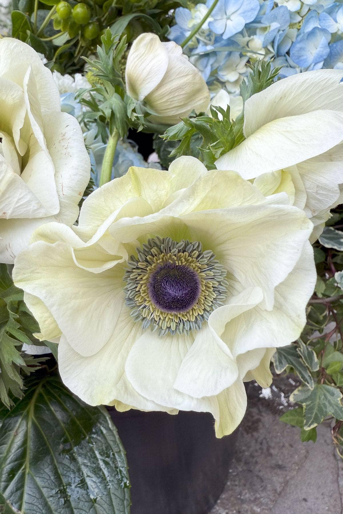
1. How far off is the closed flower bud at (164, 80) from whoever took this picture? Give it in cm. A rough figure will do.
Somewhere near 21cm.
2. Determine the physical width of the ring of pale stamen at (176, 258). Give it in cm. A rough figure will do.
Probably around 3cm.
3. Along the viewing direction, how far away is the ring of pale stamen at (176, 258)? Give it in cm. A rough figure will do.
The depth is 21cm.
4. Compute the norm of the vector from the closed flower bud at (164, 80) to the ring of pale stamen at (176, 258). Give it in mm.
Approximately 61mm.
